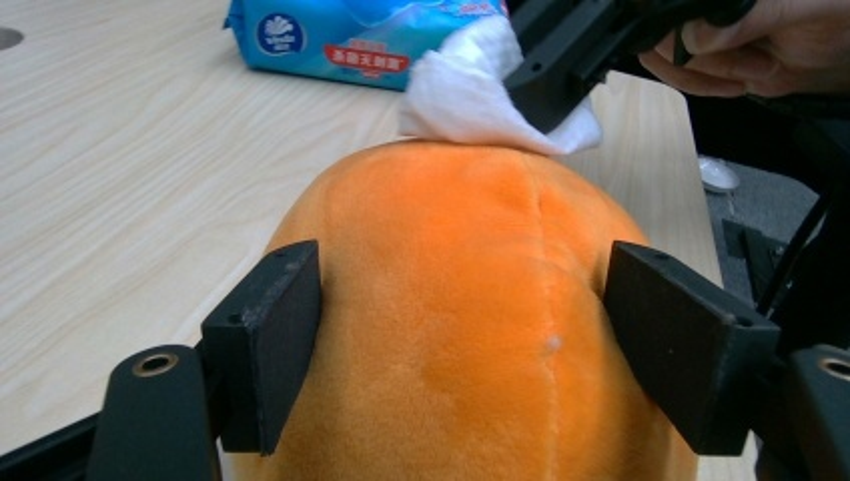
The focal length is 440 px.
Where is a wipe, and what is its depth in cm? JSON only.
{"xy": [456, 109], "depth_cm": 11.9}
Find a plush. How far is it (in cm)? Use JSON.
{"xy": [470, 385], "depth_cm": 7.3}
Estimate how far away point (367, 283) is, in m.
0.086
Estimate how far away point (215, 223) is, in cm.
21.7
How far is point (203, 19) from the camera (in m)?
0.385
